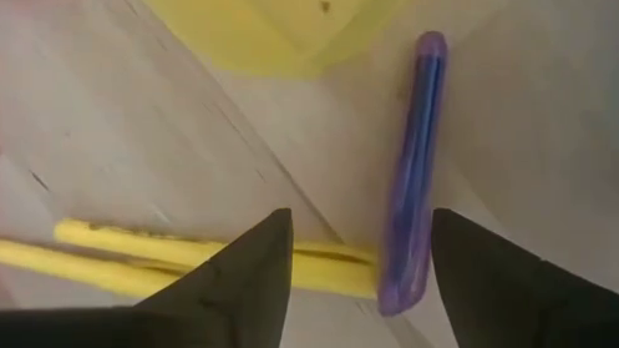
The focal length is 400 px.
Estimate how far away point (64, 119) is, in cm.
16.1
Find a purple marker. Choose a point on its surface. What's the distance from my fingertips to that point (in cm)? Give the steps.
Where the fingertips would meet: at (366, 225), depth ≈ 10.9 cm
Purple marker: at (407, 236), depth ≈ 13.2 cm
Ahead = object depth - fingertip depth = 13.2 - 10.9 = 2.3 cm
Right of the fingertips ≈ 1.6 cm
Down from the fingertips ≈ 0.8 cm
Distance = √(ahead² + right² + down²) = √(2.3² + 1.6² + 0.8²) = 2.9 cm
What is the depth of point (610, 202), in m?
0.127
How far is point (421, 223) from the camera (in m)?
0.133
